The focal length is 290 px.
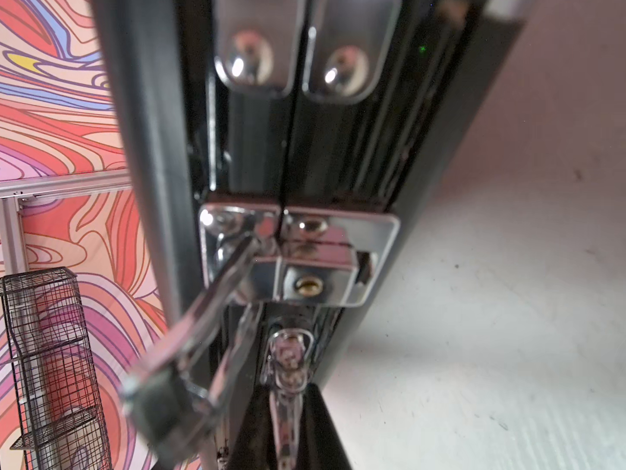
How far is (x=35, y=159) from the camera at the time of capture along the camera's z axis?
527mm

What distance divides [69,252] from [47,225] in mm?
71

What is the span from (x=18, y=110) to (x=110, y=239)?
28.1 centimetres

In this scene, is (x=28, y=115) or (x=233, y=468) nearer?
(x=233, y=468)

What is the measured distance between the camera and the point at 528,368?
0.412 feet

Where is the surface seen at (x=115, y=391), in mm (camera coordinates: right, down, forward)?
(-402, 295, 550)

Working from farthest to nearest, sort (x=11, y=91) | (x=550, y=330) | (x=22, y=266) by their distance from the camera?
(x=22, y=266) → (x=11, y=91) → (x=550, y=330)

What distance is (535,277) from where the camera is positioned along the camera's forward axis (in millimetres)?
117

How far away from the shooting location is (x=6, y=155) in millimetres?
485

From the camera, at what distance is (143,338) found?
600mm

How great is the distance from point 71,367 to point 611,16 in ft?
2.46

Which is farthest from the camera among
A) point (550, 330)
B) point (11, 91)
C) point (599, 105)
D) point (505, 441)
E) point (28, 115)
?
point (28, 115)

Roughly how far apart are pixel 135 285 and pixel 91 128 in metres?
0.32

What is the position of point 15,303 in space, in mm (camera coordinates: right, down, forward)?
(-546, 118, 478)

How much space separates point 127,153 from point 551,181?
0.427ft

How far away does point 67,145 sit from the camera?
1.736 feet

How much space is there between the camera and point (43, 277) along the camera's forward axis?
1.654ft

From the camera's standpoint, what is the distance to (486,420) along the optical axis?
14.6 cm

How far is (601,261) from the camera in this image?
0.332ft

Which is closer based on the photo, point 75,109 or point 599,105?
point 599,105

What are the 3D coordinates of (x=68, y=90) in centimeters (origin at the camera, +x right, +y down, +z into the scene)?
(-38.6, -21.2, 41.9)

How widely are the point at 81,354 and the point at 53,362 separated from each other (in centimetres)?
4.4

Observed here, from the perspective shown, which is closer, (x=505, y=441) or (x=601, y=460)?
(x=601, y=460)
